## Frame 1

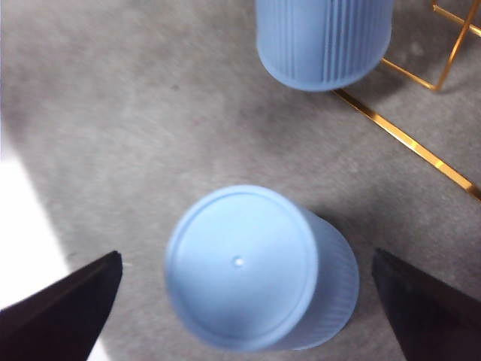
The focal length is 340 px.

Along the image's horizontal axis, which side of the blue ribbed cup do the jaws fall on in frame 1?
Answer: Left
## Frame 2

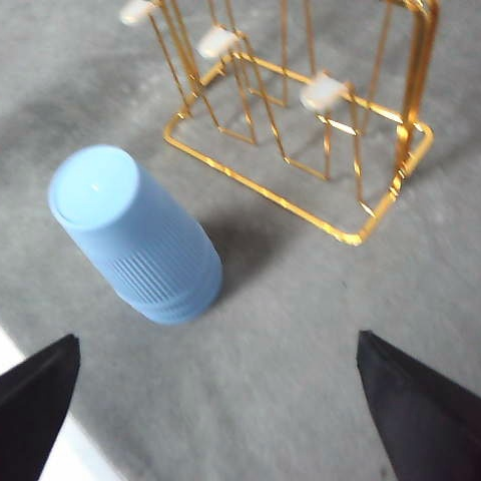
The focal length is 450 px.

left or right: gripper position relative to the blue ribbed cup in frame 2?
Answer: Right
